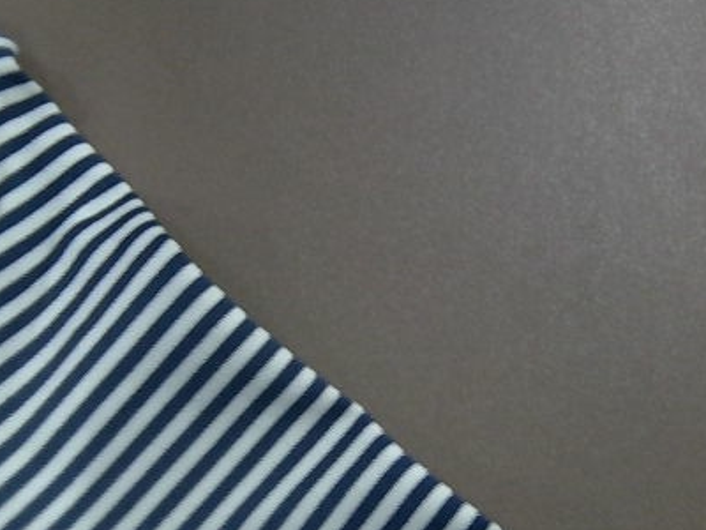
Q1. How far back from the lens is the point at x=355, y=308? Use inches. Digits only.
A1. 6.8

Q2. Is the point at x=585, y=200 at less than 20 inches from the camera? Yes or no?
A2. yes

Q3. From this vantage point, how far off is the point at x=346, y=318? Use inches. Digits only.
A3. 6.8

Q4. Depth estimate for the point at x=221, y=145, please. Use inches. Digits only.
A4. 7.3

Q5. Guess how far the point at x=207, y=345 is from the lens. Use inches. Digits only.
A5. 6.6

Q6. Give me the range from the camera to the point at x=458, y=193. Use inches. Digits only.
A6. 7.0

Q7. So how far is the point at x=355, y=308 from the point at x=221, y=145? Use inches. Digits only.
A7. 1.9

